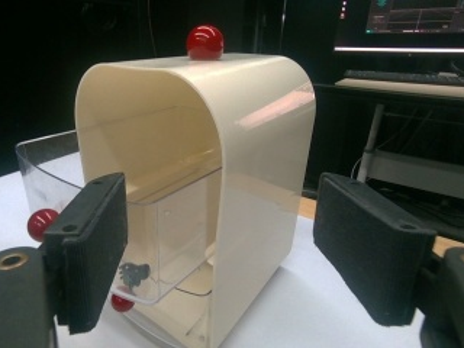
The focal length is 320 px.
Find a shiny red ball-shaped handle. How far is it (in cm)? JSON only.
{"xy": [205, 38], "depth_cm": 20.8}
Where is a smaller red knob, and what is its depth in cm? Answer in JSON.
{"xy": [42, 218], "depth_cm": 15.8}
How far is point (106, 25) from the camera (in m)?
1.229
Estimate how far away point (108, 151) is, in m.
0.255
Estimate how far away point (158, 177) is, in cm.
30.3
